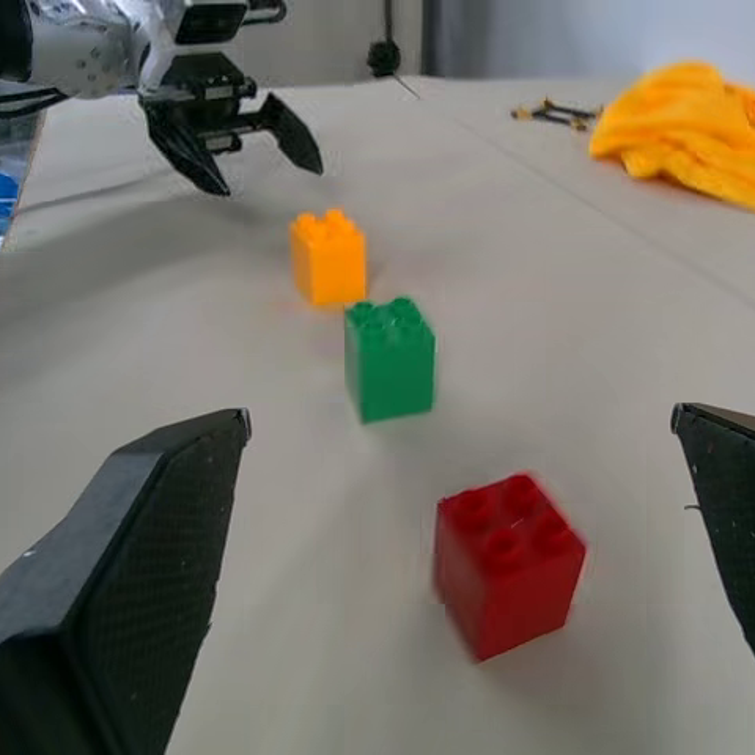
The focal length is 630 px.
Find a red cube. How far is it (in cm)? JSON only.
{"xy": [510, 557], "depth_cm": 16.1}
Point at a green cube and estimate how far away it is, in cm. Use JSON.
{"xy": [387, 338], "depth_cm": 24.4}
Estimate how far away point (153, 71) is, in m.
0.359
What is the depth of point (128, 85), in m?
0.384
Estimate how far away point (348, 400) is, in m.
0.274
